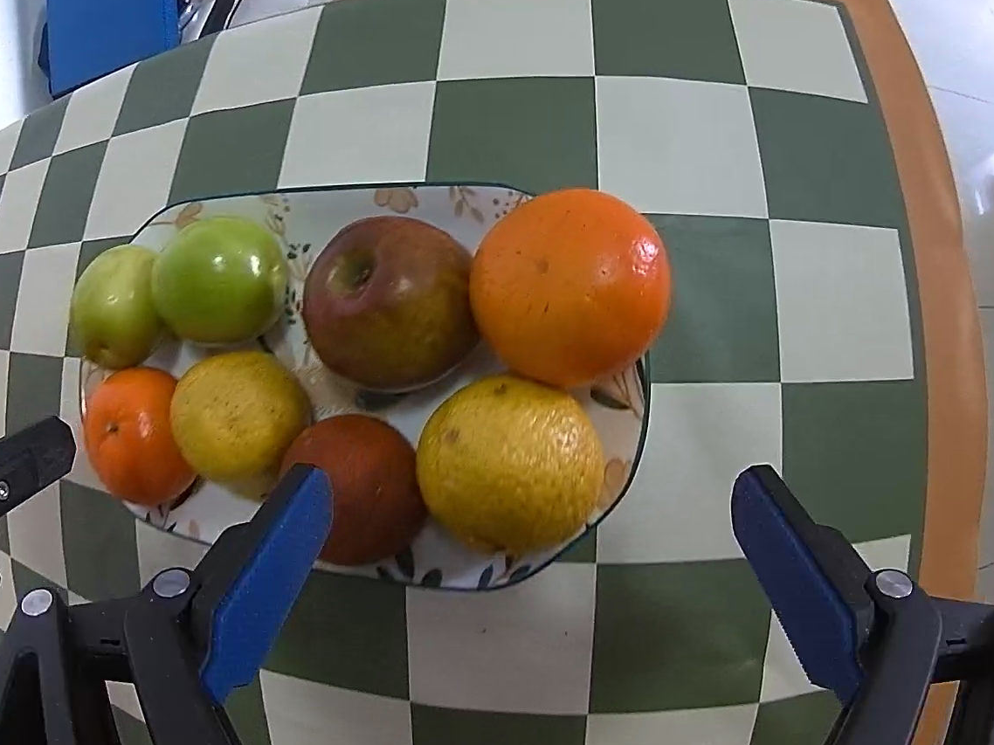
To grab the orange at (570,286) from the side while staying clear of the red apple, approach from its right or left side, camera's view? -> right
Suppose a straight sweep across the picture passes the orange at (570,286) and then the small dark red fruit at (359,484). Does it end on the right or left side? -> left
